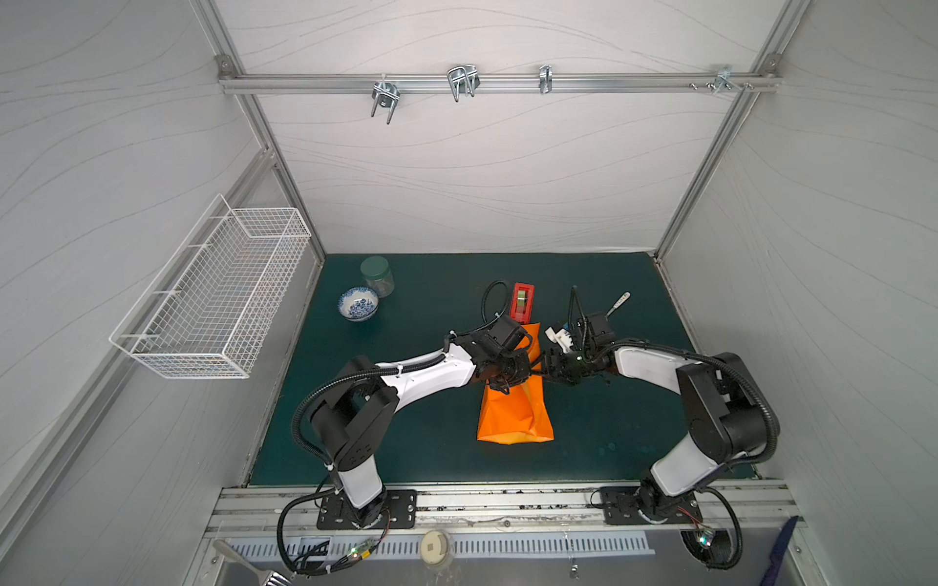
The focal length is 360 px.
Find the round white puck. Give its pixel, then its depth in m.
(433, 543), 0.620 m
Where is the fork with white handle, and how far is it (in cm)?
(627, 295), 112.6 cm
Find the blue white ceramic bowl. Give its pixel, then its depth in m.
(357, 303), 1.094 m
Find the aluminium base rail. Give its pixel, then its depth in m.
(768, 504), 0.778 m
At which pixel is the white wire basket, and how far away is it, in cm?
(209, 309), 70.0 cm
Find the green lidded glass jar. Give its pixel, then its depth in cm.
(376, 270), 105.5 cm
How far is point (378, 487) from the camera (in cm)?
63.4
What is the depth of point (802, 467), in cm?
74.3
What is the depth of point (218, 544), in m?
0.709
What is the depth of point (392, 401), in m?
0.458
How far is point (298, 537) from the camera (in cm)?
72.0
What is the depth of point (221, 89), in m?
0.800
